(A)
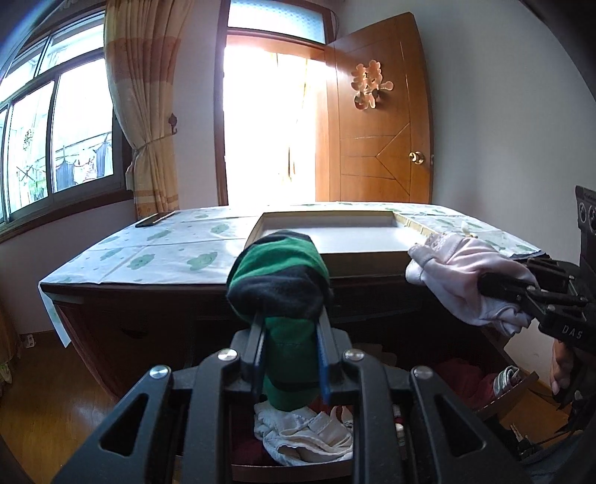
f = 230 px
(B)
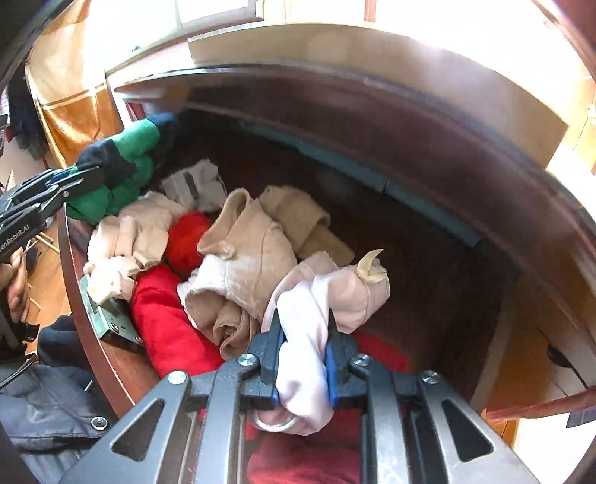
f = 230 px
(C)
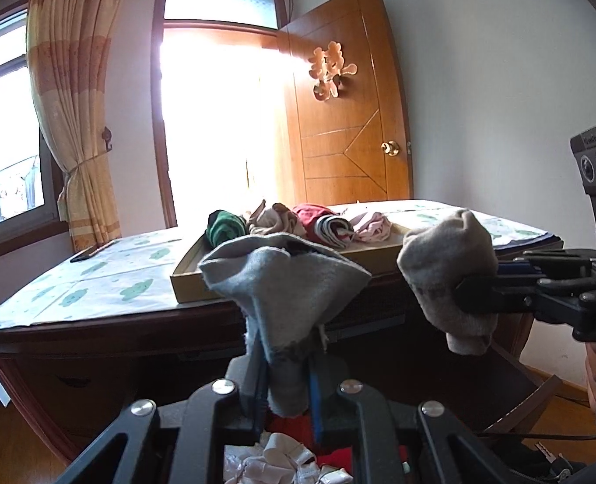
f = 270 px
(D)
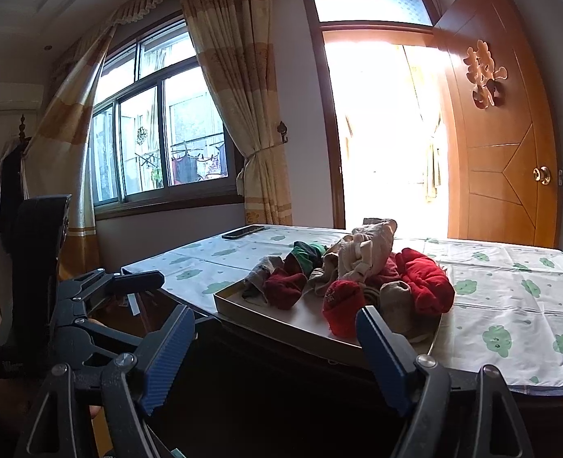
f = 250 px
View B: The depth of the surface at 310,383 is 75 mm.
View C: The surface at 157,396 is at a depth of 230 mm.
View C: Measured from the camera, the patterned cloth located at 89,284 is 322 mm away.
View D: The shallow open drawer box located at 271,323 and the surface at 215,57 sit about 1477 mm from each other.
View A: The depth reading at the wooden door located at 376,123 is 1086 mm.
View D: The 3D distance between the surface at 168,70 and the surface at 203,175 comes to 877 mm.
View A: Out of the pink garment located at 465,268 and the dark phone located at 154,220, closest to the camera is the pink garment.
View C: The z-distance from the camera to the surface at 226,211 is 401 mm.
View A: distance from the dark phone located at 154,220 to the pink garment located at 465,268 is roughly 722 mm
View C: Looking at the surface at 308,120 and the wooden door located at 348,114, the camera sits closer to the wooden door located at 348,114.
